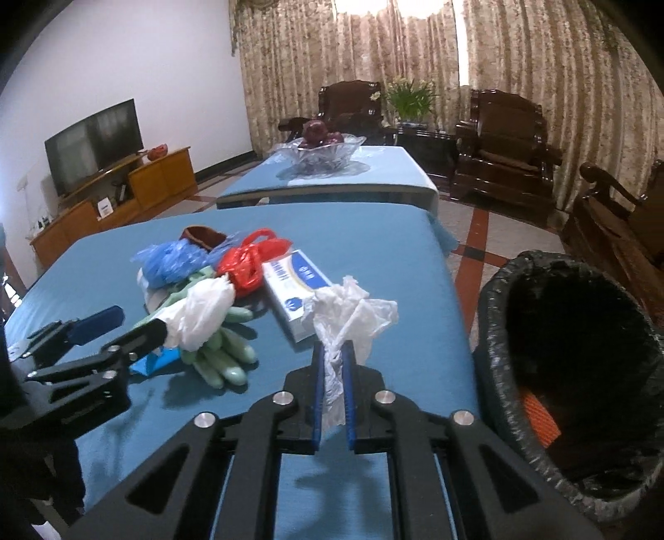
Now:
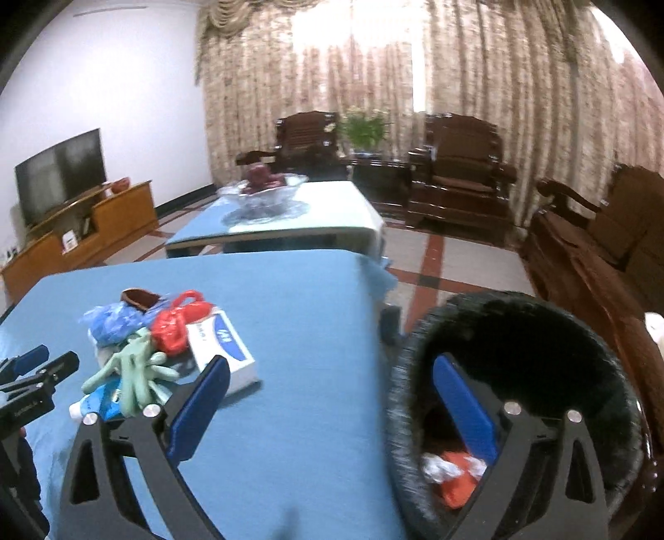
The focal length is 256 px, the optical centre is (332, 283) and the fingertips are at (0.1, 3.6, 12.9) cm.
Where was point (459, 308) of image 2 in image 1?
[532, 264]
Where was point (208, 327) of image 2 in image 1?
[287, 265]
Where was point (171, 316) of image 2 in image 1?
[242, 253]
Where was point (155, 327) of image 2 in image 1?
[223, 265]
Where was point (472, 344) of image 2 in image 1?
[540, 302]
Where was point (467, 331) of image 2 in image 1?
[537, 288]
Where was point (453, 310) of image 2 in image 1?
[528, 265]
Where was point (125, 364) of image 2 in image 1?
[188, 302]
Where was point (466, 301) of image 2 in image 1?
[539, 258]
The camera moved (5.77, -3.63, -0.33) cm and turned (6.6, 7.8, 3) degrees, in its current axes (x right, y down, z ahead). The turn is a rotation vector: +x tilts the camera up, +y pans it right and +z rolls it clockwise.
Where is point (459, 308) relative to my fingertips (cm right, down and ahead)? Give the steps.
In image 1: (532, 264)
Lens distortion: too large to triangulate
Depth ≈ 28.1 cm
Right of the camera ≈ 15.2 cm
Down from the camera ≈ 3.1 cm
Offset = (right, down, depth) - fingertips = (15.2, 3.1, 28.1) - (0.1, 3.6, 12.9) = (15.1, -0.5, 15.2) cm
Between the fingers? no
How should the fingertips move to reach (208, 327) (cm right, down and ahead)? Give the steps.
In image 1: (287, 265)
Lens distortion: too large to triangulate
Depth ≈ 27.3 cm
Right of the camera ≈ -14.6 cm
Down from the camera ≈ 5.2 cm
Offset = (right, down, depth) - fingertips = (-14.6, 5.2, 27.3) - (0.1, 3.6, 12.9) = (-14.7, 1.6, 14.4) cm
Between the fingers? no
